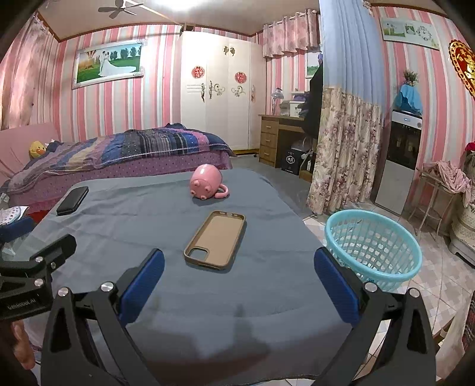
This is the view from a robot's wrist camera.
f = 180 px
Q1. Imagine someone sliding the turquoise basket at x=368, y=243 over to the pink pig mug. Right or left, in the image?
A1. Left.

Q2. Which way, up or down in the image, would the brown phone case at x=216, y=237 have to slide to end up at the pink pig mug?
A2. Up.

Q3. With the turquoise basket at x=368, y=243 as the fixed target, is the pink pig mug moved down or up in the image?
A3. Down.

Q4. The brown phone case at x=216, y=237 stays put; if you carried the turquoise basket at x=368, y=243 there, would you move it right or left across the image?
A4. Left.

